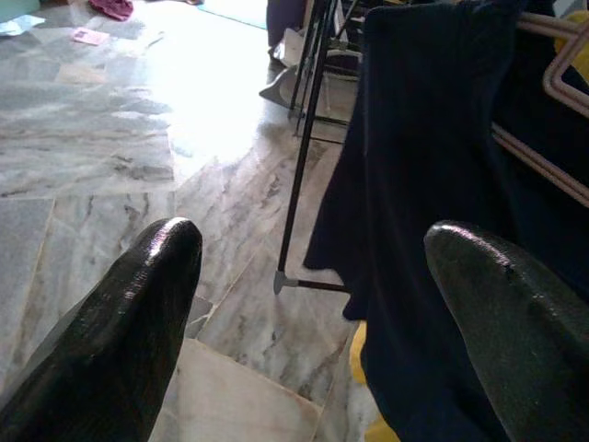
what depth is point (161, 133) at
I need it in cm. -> Around 123.2 centimetres.
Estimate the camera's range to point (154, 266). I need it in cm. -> Looks like 7.2 centimetres.
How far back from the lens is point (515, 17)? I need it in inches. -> Depth: 8.9 inches.
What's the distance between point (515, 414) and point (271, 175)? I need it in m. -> Just about 1.161 metres.
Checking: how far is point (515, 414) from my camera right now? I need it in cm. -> Close to 6.9 centimetres.
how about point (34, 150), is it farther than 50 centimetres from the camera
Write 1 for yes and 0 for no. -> 1
